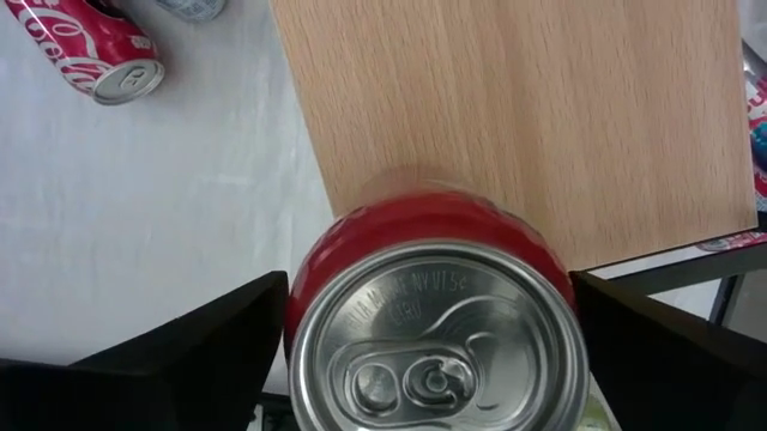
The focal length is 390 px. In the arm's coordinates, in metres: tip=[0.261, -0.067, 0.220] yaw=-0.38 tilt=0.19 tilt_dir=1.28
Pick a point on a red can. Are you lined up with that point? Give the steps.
Red can: pixel (438, 323)
Spot straight below the gripper: (422, 286)
Error right in the image ≈ 0.000 m
Error up in the image ≈ 0.004 m
Image right, in the arm's axes = (cos(yaw), sin(yaw)) = (cos(-0.38), sin(-0.38)) = (0.929, -0.371)
Image up, in the arm's axes = (-sin(yaw), cos(yaw)) = (0.371, 0.929)
Move = error right * image right + error up * image up = 0.000 * (0.929, -0.371) + 0.004 * (0.371, 0.929) = (0.001, 0.004) m
Goal = tip + move = (0.261, -0.067) + (0.001, 0.004) = (0.262, -0.063) m
Length of the move = sqrt(0.001^2 + 0.004^2) = 0.004 m
Lined up (within 0.02 m)? 0.004 < 0.02, so yes
